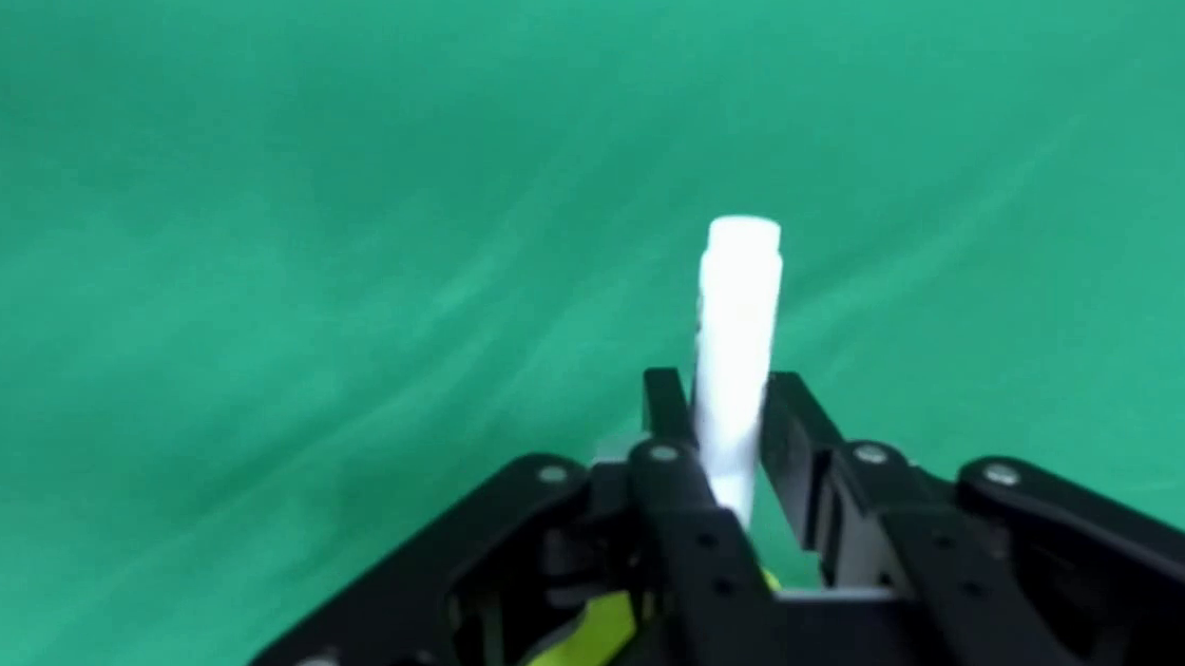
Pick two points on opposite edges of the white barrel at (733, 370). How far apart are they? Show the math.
True span: about 1.4 cm
Endpoints: (697, 367), (768, 374)
Apparent span = sqrt((768 - 697)^2 + (374 - 367)^2) = 71 px
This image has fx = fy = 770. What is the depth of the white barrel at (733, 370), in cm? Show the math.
Distance = focal length * true span / apparent span = 770 * 1.4 / 71 = 15.2 cm
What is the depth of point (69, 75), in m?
0.32
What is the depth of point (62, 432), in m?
0.27
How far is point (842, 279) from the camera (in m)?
0.31
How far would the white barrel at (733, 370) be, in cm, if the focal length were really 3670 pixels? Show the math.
Distance = focal length * true span / apparent span = 3670 * 1.4 / 71 = 72.4 cm
